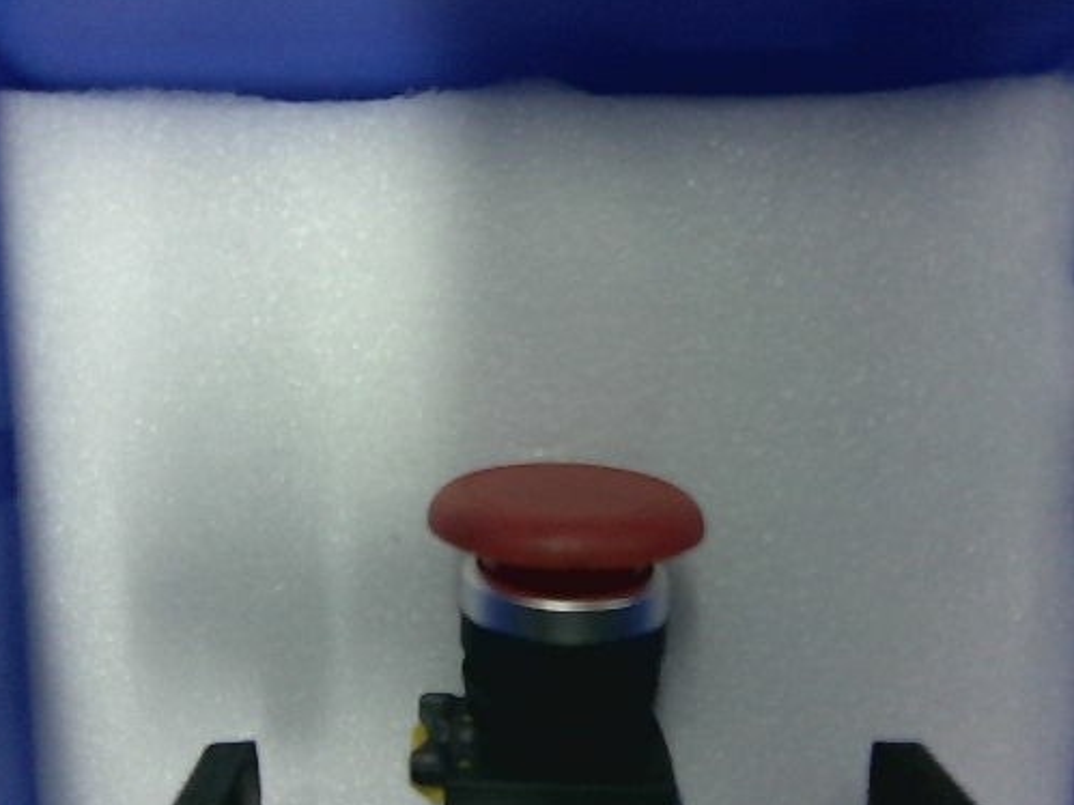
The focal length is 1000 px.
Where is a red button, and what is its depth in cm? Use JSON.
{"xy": [549, 524], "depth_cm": 13.1}
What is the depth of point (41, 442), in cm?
16.0
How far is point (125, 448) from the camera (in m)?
0.160
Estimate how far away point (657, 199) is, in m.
0.157
